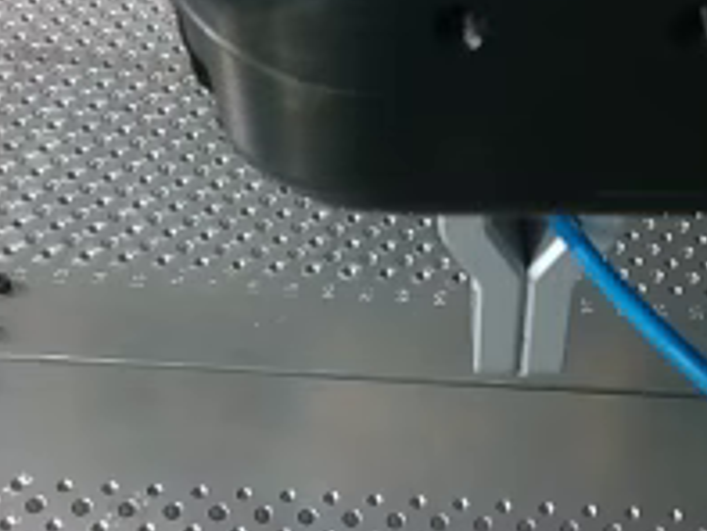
sensor-to-point at (217, 450) distance = 51.6 cm
camera depth of the point at (288, 403) = 53.4 cm
the point at (41, 295)-the point at (163, 77) closer to camera = the point at (41, 295)
line length the point at (392, 529) to the point at (288, 403) = 8.4 cm
closest to lens, the point at (392, 529) or the point at (224, 285) = the point at (392, 529)
